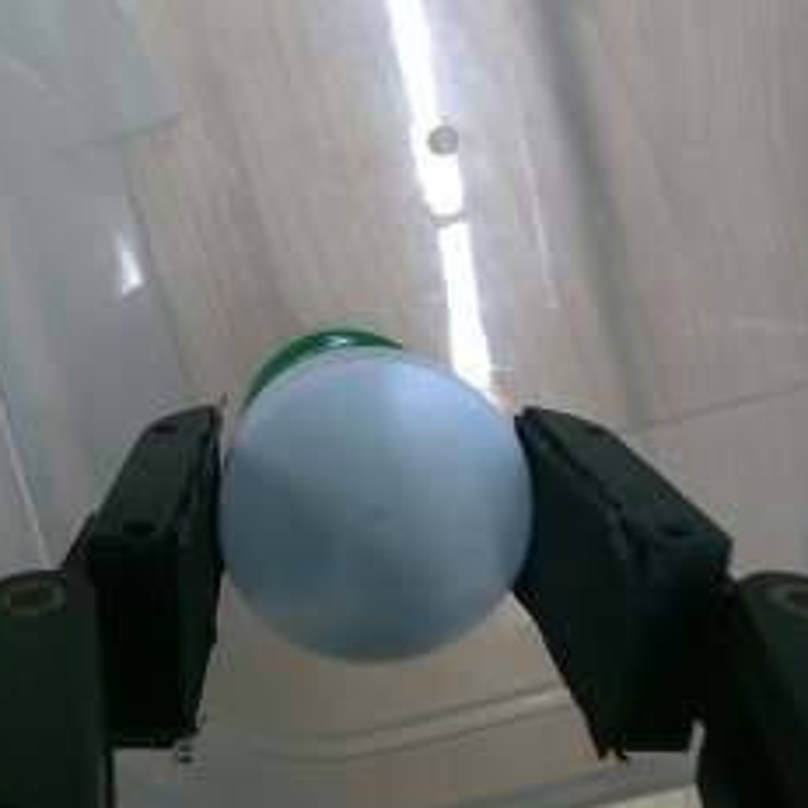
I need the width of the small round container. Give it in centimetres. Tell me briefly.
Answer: Around 4 cm across.
